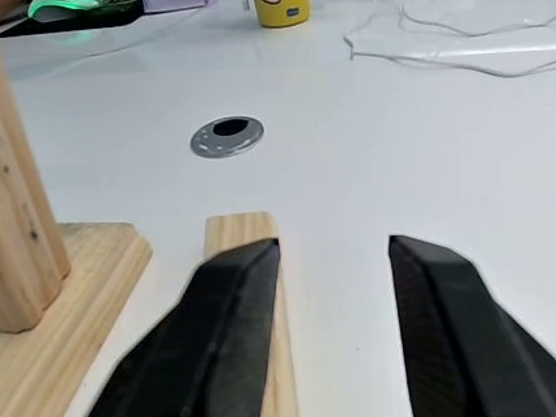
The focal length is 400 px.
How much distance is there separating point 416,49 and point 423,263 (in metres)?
0.389

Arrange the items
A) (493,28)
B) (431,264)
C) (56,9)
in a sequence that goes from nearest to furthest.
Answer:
(431,264) < (493,28) < (56,9)

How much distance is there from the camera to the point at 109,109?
40.8cm

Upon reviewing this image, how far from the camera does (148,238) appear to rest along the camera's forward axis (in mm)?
248

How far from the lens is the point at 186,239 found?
0.241 meters

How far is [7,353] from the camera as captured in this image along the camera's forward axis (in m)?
0.174

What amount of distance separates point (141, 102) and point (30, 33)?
413mm

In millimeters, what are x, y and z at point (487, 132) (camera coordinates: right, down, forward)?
(147, -54, 270)

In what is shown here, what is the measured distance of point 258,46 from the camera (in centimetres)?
48.1

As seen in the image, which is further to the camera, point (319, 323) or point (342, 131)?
point (342, 131)

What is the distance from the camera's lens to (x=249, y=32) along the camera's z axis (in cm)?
53.0

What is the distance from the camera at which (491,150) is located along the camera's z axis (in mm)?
253

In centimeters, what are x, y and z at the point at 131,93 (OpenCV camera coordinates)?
(-14.7, -11.5, 42.9)

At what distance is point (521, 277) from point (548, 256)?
0.068 feet

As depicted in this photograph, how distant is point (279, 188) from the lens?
0.864ft

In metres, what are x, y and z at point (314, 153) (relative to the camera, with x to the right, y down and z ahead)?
(0.027, -0.040, 0.288)

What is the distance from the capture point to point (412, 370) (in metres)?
0.075

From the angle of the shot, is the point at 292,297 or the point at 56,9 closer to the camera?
the point at 292,297

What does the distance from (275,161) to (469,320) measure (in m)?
0.238

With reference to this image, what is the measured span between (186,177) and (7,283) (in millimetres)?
144

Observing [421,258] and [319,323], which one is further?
[319,323]

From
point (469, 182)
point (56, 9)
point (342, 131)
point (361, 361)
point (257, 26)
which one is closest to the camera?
point (361, 361)

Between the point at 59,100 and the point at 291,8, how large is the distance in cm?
28.2
